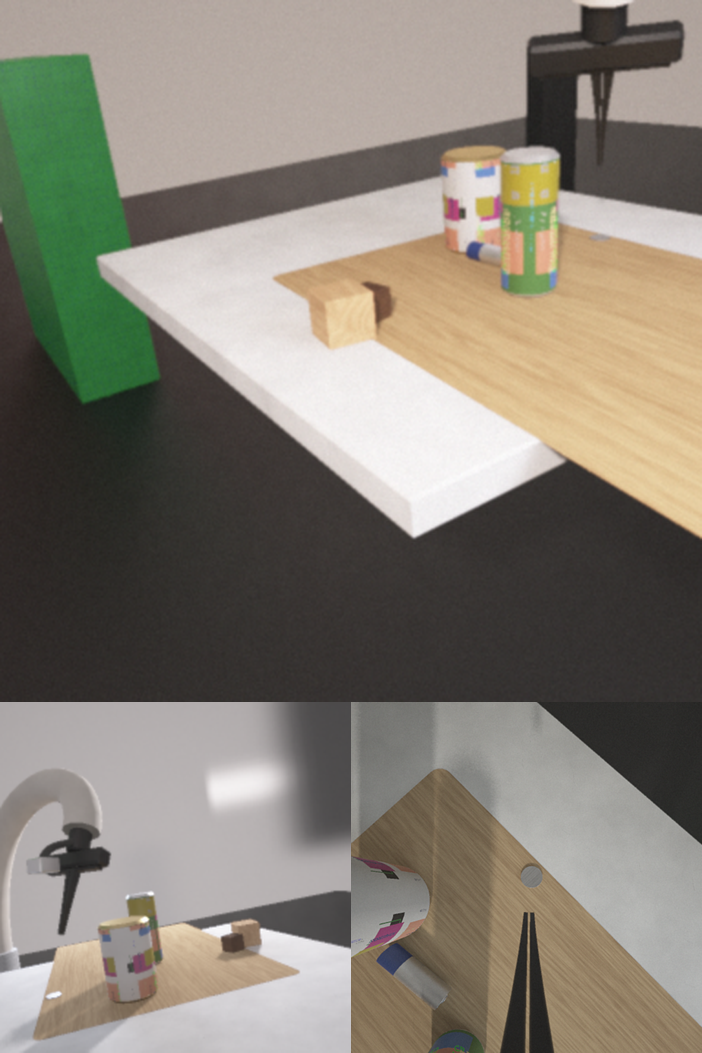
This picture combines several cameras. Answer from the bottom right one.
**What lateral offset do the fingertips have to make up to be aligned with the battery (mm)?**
left 103

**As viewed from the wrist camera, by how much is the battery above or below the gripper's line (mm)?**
down 86

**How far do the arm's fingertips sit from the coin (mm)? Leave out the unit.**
95

